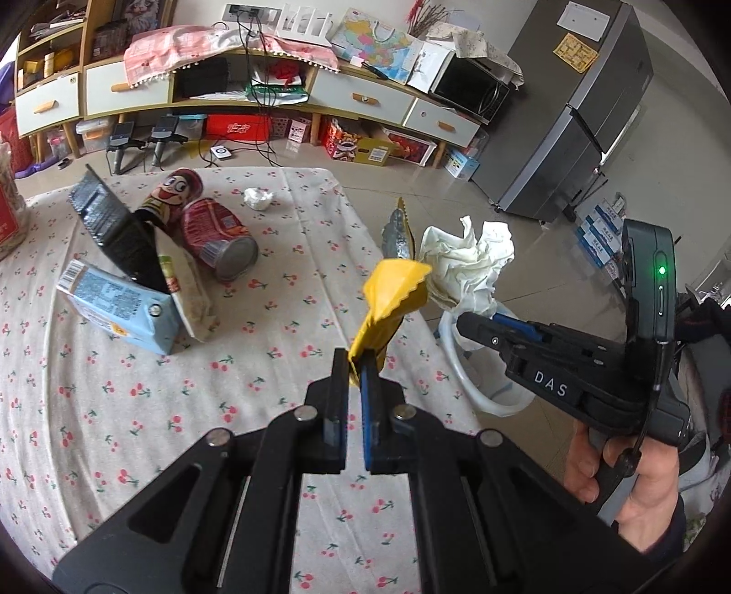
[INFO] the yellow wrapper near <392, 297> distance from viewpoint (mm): 107
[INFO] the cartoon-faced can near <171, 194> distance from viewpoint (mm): 227
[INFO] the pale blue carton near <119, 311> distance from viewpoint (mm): 149
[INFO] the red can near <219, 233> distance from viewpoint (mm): 241
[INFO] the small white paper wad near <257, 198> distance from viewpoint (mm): 307
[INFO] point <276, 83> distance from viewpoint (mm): 830
